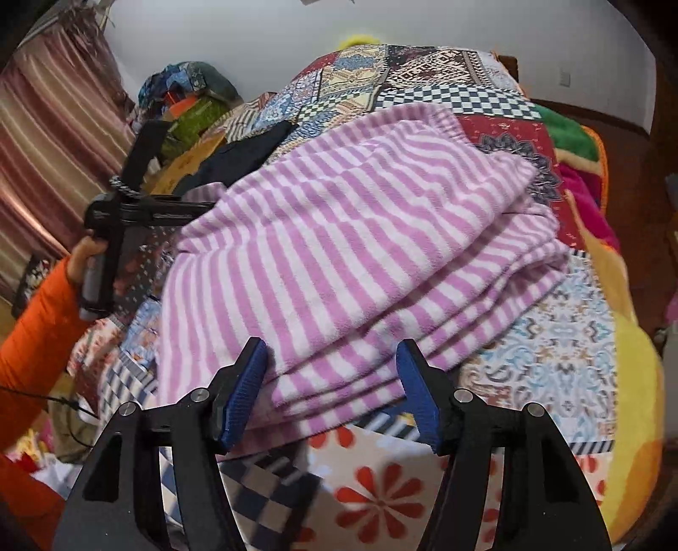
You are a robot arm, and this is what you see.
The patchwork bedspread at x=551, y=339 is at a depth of 11 cm.
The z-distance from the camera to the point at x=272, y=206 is 16 cm.
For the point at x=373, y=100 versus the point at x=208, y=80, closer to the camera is the point at x=373, y=100.
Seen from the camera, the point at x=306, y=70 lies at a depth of 63 cm.
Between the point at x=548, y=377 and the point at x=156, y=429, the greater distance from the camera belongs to the point at x=548, y=377.
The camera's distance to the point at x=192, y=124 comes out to 128 cm.
